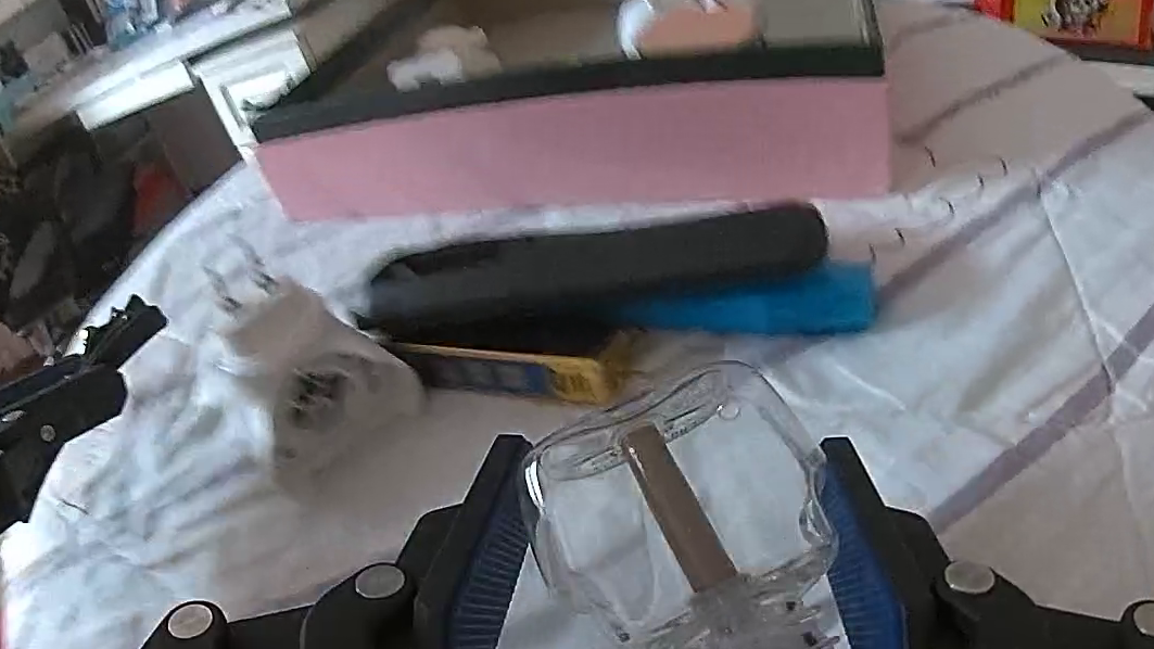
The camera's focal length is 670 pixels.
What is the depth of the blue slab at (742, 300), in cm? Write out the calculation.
Actual span ≈ 6.8 cm
Opposite edges: (626, 303), (876, 298)
Span in the image = sqrt((876 - 626)^2 + (303 - 298)^2) = 250 px
Depth = focal length * actual span / span in the image = 670 * 6.8 / 250 = 18.2 cm
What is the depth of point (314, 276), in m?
0.252
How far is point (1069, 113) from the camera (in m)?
0.244
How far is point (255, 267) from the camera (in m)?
0.269
